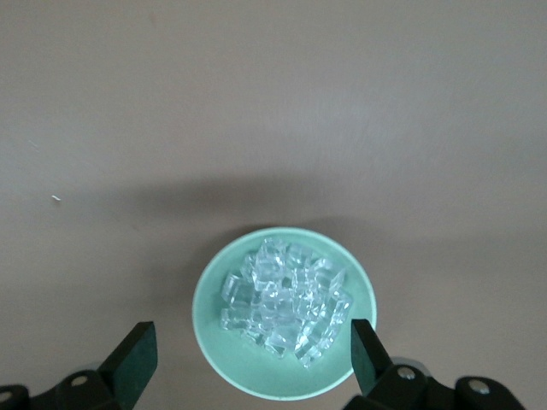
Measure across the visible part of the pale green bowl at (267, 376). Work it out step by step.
Physical size ~ 13.4 cm
Edges: (243, 390), (321, 235)
Apparent size = sqrt((321 - 243)**2 + (390 - 235)**2) = 174 px
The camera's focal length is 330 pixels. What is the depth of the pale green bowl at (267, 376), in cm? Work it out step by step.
Distance = focal length * physical size / apparent size = 330 * 13.4 / 174 = 25.4 cm
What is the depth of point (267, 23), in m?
0.263
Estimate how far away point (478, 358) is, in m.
0.295
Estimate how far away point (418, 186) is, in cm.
27.7
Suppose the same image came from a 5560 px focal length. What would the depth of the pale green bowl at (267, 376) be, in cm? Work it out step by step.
Distance = focal length * physical size / apparent size = 5560 * 13.4 / 174 = 428.2 cm
